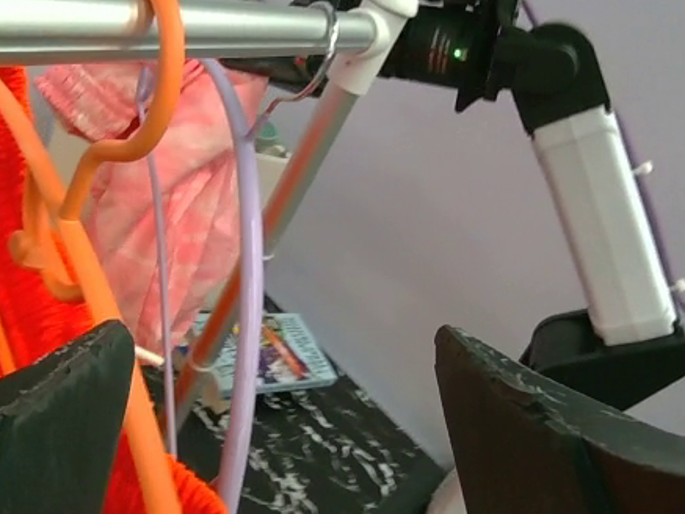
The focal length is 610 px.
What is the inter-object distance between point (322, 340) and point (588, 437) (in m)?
0.96

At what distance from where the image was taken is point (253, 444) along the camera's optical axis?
778mm

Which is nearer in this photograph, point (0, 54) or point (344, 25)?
point (0, 54)

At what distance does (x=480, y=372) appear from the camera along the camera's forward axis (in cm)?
12.2

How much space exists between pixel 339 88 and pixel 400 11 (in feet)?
0.18

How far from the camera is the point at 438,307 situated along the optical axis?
940 mm

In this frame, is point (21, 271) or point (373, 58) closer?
point (21, 271)

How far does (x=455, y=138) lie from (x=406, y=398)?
41.4 centimetres

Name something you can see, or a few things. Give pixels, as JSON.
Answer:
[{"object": "lavender hanger", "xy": [254, 268]}, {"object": "orange hanger", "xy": [173, 49]}]

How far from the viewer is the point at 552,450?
89 mm

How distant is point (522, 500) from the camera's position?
0.10 m

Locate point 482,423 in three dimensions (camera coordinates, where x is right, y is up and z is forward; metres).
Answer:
(0.027, -0.032, 0.121)

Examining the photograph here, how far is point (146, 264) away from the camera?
0.53 meters

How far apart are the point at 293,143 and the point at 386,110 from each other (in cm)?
17.8

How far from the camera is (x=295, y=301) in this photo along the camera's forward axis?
3.523 feet

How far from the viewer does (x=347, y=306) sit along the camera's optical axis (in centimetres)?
102.6

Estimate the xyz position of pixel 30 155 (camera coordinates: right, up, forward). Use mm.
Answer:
(-114, 37, 214)

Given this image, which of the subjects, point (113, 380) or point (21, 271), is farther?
point (21, 271)
